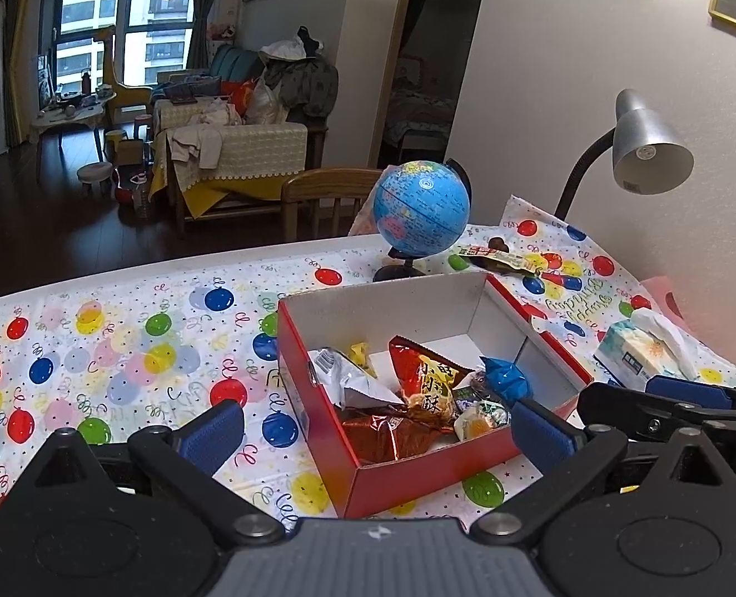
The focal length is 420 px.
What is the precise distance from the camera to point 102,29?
10.355ft

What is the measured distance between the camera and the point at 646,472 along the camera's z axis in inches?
3.03

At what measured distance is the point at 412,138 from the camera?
3465 mm

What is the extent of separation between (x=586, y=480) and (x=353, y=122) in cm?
238.1

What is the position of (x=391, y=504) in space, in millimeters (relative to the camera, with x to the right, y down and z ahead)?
(21, 193, 356)

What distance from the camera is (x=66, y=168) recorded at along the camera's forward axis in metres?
2.699

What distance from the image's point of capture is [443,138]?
11.537 feet

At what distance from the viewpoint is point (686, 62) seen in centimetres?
58.8

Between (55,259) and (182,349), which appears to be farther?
(55,259)

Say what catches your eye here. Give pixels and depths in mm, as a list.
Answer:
- desk [105, 333]: 483 mm
- red box [316, 394]: 352 mm

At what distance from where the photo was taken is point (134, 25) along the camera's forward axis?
3335 mm

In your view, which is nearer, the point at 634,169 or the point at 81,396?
the point at 81,396

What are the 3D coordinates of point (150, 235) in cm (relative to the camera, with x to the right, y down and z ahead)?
(-121.8, -35.6, 208.6)

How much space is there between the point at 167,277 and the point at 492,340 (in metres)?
0.496

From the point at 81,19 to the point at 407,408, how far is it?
5.192m

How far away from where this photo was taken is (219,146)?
182.8cm

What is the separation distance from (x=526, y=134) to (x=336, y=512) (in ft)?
3.537

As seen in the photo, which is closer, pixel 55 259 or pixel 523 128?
pixel 523 128
